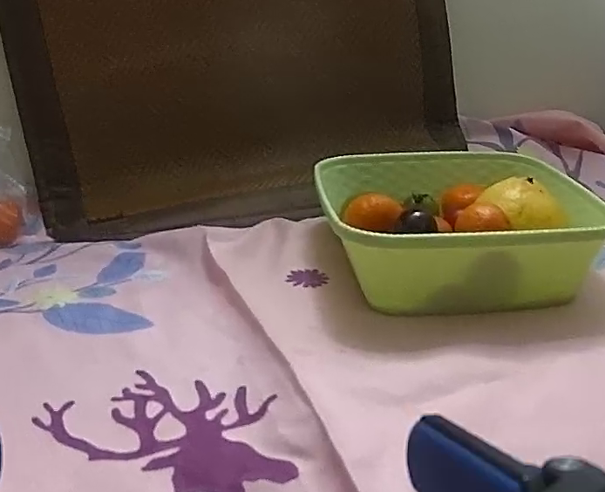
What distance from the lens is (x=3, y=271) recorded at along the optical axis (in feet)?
1.382

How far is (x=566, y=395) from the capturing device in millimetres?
279

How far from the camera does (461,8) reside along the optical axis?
0.580 metres

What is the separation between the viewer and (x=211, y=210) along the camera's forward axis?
1.649ft

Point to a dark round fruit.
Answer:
(418, 221)

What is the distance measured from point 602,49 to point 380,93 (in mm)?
297

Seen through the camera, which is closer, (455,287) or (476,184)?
(455,287)

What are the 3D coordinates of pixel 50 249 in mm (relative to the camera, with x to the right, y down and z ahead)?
(-186, 2, 454)

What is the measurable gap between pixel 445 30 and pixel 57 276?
1.308 ft

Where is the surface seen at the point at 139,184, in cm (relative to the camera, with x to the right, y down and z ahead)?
(-13.5, -5.2, 52.6)

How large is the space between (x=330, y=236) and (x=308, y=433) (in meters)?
0.211

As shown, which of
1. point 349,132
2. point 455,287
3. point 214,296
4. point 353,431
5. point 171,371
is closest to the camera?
point 353,431

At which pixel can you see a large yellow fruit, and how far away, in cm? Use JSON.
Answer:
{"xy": [527, 201], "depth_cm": 36.2}

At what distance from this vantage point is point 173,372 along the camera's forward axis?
0.997ft

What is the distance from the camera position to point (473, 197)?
1.447 feet

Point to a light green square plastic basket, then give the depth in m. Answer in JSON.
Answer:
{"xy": [462, 274], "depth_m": 0.334}

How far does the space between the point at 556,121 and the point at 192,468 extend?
0.537 m

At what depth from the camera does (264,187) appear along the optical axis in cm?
53.5

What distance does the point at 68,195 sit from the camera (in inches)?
20.28

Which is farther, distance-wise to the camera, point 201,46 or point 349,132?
point 349,132
